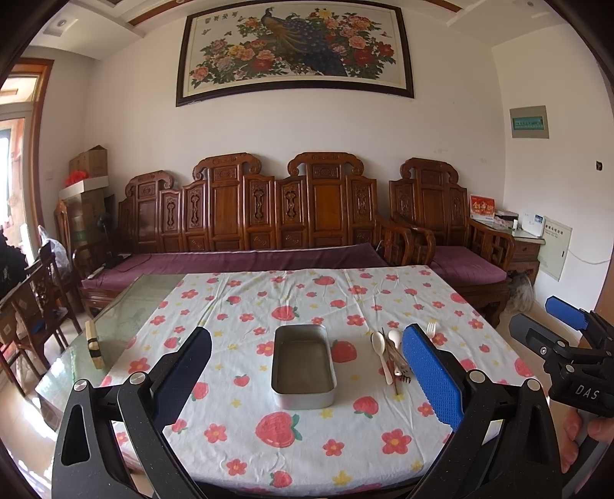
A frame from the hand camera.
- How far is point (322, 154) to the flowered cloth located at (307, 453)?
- 1.58 m.
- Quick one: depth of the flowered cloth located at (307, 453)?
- 0.30 m.
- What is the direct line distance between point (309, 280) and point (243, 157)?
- 1.08 m.
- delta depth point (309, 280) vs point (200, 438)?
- 0.58 m.
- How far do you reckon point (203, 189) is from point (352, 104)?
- 1.23 m.
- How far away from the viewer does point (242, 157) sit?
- 1.48 m.
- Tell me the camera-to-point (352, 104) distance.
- 1.38 m.
